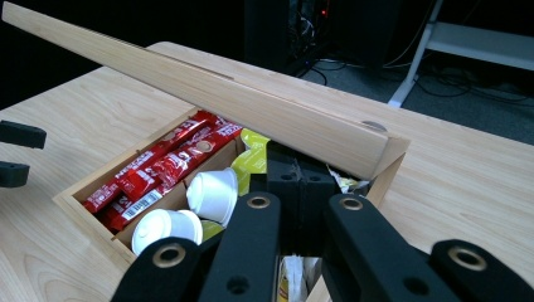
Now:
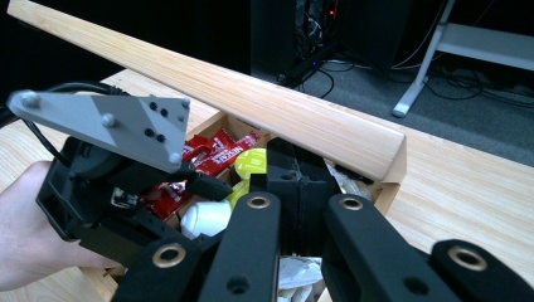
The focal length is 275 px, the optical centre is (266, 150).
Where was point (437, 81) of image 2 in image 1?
[427, 79]
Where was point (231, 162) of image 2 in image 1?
[236, 135]
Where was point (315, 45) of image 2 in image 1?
[308, 44]
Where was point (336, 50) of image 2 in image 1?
[329, 50]
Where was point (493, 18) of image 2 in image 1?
[479, 17]
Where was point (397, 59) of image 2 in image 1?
[388, 58]
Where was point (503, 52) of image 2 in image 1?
[489, 50]
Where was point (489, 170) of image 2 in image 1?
[486, 147]
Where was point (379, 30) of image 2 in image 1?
[371, 29]
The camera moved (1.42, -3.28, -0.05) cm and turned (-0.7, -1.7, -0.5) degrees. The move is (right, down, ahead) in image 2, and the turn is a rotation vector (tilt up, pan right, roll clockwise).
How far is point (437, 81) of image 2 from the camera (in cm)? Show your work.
Match in image 1: (427, 79)
Lens distortion: small
Corrected for the turn = (427, 79) rotated by (0.7, 1.7, 0.5) degrees = (439, 76)
Shift in y = 76 − 81 = -5 px, too small to triangulate
Depth by eye ≈ 170.4 cm
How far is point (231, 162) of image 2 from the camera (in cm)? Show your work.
Match in image 1: (236, 135)
Lens distortion: small
Corrected for the turn = (236, 135) rotated by (0.7, 1.7, 0.5) degrees = (244, 131)
Shift in y = 131 − 162 = -31 px
Pixels from centre = 131 − 150 = -19 px
Depth = (focal length × move down − pixels from centre × move ahead) ÷ shift = (275 × (-3.28) − (-19) × (-0.05)) ÷ (-31) = (-902 − 0.95) ÷ (-31) = -902.95 ÷ (-31) = 29.1 cm
